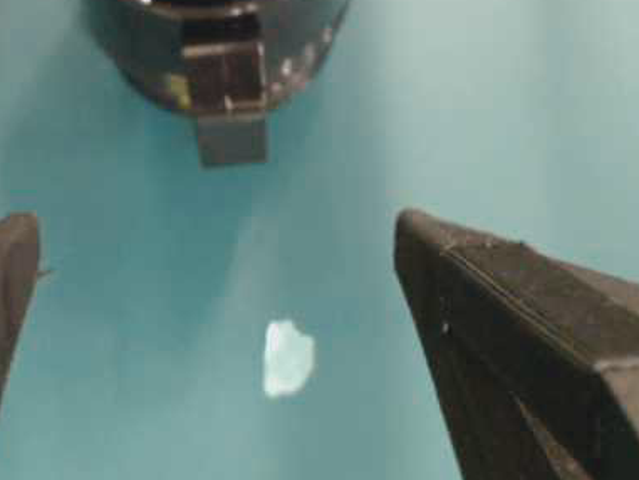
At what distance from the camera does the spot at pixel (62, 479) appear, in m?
0.260m

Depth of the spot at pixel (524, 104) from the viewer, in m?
0.293m

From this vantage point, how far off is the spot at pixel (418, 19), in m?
0.299m

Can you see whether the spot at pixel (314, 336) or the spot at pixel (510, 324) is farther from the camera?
the spot at pixel (314, 336)

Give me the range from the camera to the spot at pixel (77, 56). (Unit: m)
0.293m

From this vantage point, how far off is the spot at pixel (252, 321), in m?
0.273m

